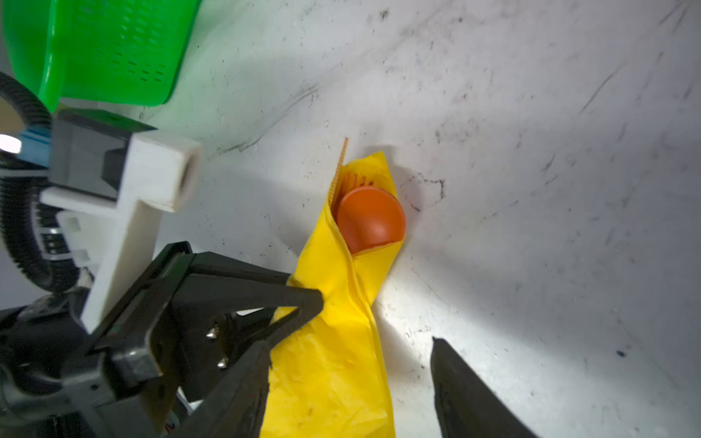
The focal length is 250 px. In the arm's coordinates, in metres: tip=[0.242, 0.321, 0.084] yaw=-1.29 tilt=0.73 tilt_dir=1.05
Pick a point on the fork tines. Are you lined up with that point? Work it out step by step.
Fork tines: at (345, 180)
Where the gripper would land if lowered straight down: (400, 302)
Offset right in the image ≈ -0.025 m
Offset up in the image ≈ 0.070 m
Image right, in the arm's axes = (cos(yaw), sin(yaw)) = (cos(-1.29), sin(-1.29)) = (0.277, -0.961)
Image up, in the arm's axes = (-sin(yaw), cos(yaw)) = (0.961, 0.277)
Move = offset right × image right + offset up × image up = -0.025 × (0.277, -0.961) + 0.070 × (0.961, 0.277) = (0.060, 0.043) m
New position = tip + move = (0.242, 0.321) + (0.060, 0.043) = (0.302, 0.364) m
Distance to move = √(0.060² + 0.043²) = 0.074 m
Lined up (within 0.02 m)? 0.074 ≥ 0.02, so no
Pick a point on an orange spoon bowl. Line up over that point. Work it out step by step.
Orange spoon bowl: at (370, 218)
Where the gripper would land if lowered straight down: (400, 302)
Offset right in the image ≈ -0.011 m
Offset up in the image ≈ 0.049 m
Image right, in the arm's axes = (cos(yaw), sin(yaw)) = (cos(-1.29), sin(-1.29)) = (0.277, -0.961)
Image up, in the arm's axes = (-sin(yaw), cos(yaw)) = (0.961, 0.277)
Move = offset right × image right + offset up × image up = -0.011 × (0.277, -0.961) + 0.049 × (0.961, 0.277) = (0.044, 0.024) m
New position = tip + move = (0.242, 0.321) + (0.044, 0.024) = (0.286, 0.345) m
Distance to move = √(0.044² + 0.024²) = 0.050 m
Already lined up (within 0.02 m)? 0.050 ≥ 0.02, so no
